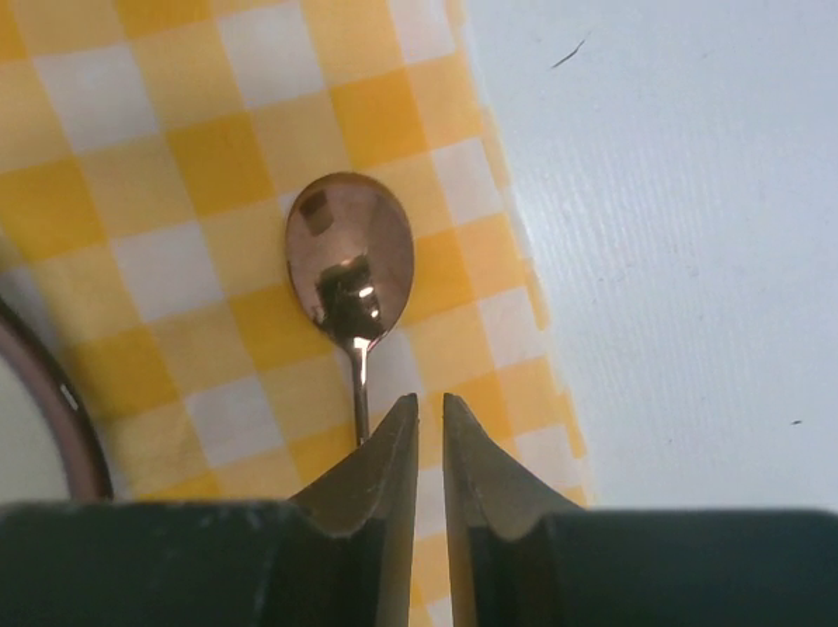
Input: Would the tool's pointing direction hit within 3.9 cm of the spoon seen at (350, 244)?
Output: yes
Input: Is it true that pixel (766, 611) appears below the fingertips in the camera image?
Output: yes
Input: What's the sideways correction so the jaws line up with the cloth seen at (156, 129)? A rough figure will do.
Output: left: 8 cm
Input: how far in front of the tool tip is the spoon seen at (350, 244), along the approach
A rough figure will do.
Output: approx. 5 cm
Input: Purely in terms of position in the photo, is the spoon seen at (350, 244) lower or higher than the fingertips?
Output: higher
